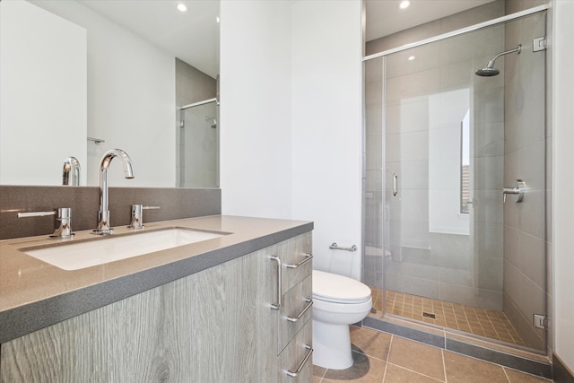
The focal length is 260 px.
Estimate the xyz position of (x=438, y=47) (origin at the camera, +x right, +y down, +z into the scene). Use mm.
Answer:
(1193, -1140, 2053)

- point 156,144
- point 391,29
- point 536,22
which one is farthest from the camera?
point 391,29

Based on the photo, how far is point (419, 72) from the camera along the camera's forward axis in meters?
2.19

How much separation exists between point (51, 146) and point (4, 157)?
0.12 meters

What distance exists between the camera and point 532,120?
5.32ft

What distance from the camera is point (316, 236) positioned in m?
2.13

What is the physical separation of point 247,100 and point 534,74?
1.78 metres

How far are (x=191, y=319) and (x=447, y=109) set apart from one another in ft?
7.96

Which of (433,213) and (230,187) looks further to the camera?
(433,213)

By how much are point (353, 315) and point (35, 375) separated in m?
1.33

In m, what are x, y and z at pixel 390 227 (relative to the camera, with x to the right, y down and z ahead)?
(0.89, 0.31, 2.23)

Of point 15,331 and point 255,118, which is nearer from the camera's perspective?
point 15,331

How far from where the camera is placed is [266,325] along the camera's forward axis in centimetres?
79

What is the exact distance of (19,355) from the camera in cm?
31

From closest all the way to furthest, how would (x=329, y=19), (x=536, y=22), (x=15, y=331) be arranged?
1. (x=15, y=331)
2. (x=536, y=22)
3. (x=329, y=19)

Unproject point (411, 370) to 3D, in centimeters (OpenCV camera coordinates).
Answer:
(70, 101, 146)

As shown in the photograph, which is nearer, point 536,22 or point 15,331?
point 15,331

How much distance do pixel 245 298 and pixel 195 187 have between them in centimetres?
81

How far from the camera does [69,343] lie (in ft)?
1.17

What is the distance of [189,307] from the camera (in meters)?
0.54

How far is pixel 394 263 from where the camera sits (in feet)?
7.32

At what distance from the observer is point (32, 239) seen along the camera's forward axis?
745 mm

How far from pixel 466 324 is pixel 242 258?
1.94m
